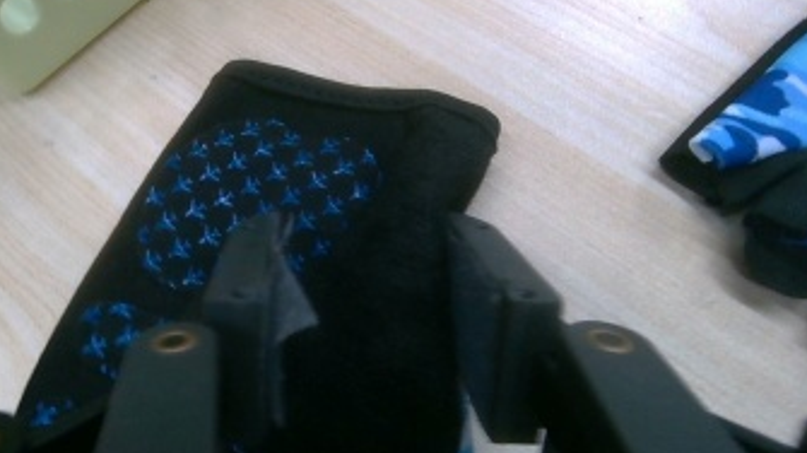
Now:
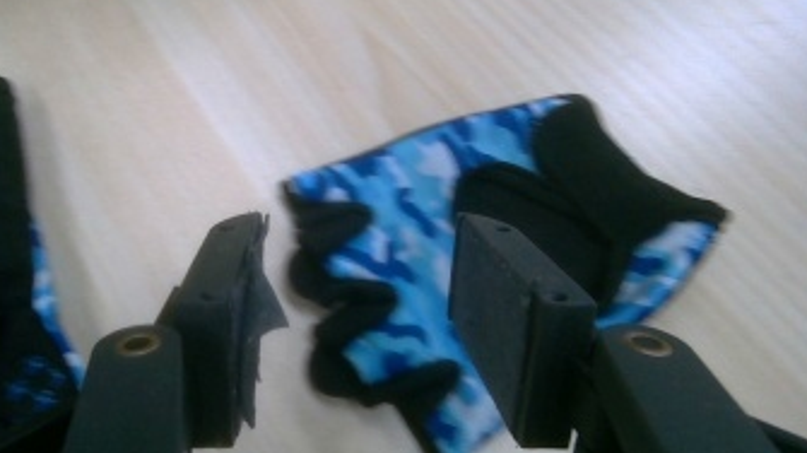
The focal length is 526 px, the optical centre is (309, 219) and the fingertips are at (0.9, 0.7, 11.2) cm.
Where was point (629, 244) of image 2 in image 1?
out of view
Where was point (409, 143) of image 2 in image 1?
[800, 50]
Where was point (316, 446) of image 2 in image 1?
out of view
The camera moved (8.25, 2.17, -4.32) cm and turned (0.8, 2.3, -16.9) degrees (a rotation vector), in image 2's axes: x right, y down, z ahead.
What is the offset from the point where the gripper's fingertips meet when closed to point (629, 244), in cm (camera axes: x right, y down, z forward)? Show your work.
Match in image 1: out of view, so can't triangulate
Estimated depth ≈ 14.9 cm
Right of the camera = (x - centre x) · depth / focal length = (629 - 309) · 14.9 / 526 = 9.1 cm
Down from the camera = (y - centre y) · depth / focal length = (244 - 219) · 14.9 / 526 = 0.7 cm
From the fingertips = (right, down, depth) - fingertips = (9.1, 0.7, 14.9) - (0.9, 0.7, 11.2) = (8.2, 0.0, 3.7) cm
Is that point where the fingertips would close? no
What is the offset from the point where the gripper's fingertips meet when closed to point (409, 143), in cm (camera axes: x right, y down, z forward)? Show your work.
Match in image 1: (800, 50)
Lens distortion: small
Corrected for the turn = (800, 50) rotated by (-0.8, -2.3, 16.9) degrees = (786, 205)
Parallax in x = 786 - 409 = 377 px
Pixels from centre = 786 - 309 = 477 px
Depth = (focal length · move right - pixels from centre · move ahead) / parallax = (526 · 8.25 - 477 · (-4.32)) / 377 = (4339.5 - (-2060.64)) / 377 = 6400.14 / 377 = 17.0 cm
Right of the camera = (x - centre x) · depth / focal length = (409 - 309) · 17.0 / 526 = 3.2 cm
Down from the camera = (y - centre y) · depth / focal length = (143 - 219) · 17.0 / 526 = -2.5 cm
From the fingertips = (right, down, depth) - fingertips = (3.2, -2.5, 17.0) - (0.9, 0.7, 11.2) = (2.3, -3.2, 5.8) cm
Is that point where the fingertips would close? no
